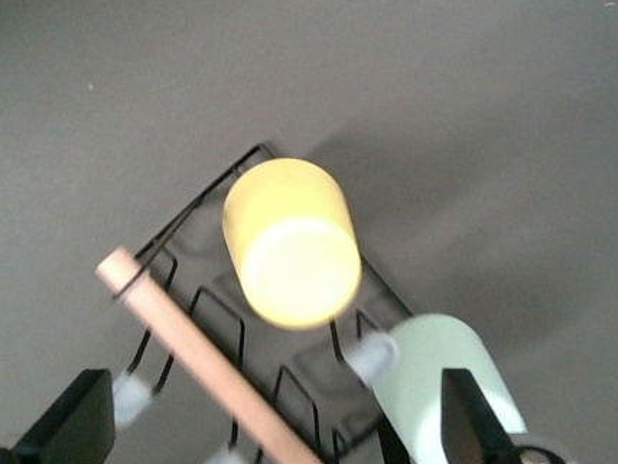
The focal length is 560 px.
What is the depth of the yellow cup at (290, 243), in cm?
26.8
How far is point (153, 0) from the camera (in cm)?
38.3
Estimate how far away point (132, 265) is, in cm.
23.8
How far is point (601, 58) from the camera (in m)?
0.40
